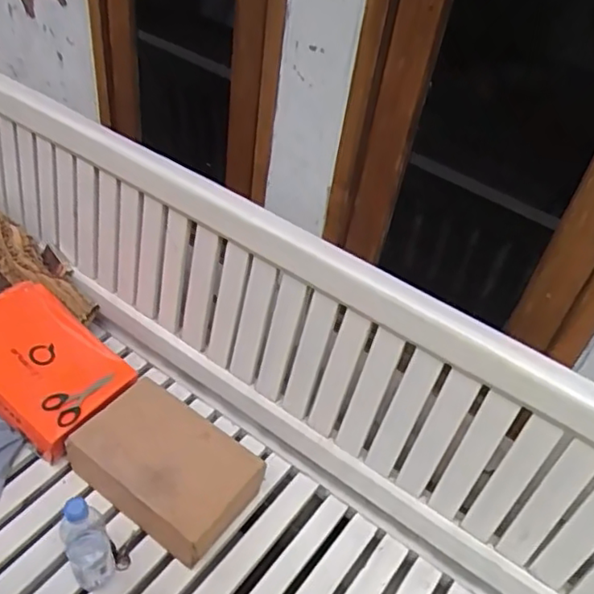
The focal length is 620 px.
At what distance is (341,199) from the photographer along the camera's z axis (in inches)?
45.13

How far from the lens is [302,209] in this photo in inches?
48.20

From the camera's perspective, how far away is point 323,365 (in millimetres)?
1128

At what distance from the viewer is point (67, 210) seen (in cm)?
146.4

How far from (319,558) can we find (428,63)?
2.829ft

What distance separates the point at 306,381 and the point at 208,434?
0.215 metres

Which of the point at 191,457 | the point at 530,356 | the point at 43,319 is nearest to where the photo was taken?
the point at 530,356

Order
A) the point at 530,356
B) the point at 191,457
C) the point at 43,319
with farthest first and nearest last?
the point at 43,319
the point at 191,457
the point at 530,356

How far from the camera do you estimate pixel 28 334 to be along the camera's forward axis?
49.02 inches

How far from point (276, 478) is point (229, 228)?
520 millimetres

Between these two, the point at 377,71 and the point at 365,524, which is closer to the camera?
the point at 377,71

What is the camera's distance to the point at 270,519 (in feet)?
3.901

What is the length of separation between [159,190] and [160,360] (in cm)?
40.8

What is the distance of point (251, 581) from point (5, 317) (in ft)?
2.370

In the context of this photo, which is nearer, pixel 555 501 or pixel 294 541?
pixel 555 501

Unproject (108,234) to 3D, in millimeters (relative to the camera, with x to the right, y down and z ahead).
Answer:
(-420, -138, 1378)

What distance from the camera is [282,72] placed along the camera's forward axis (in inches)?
44.44

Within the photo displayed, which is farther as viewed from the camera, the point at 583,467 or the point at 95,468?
the point at 95,468

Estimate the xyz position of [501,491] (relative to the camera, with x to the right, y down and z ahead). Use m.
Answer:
(0.325, 0.310, 0.995)

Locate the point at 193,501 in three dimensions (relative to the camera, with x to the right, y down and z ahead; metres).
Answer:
(-0.181, 0.358, 1.071)

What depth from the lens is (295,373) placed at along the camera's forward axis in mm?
1164

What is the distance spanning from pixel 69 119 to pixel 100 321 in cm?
45.3

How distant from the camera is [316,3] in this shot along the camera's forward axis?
102.7 cm
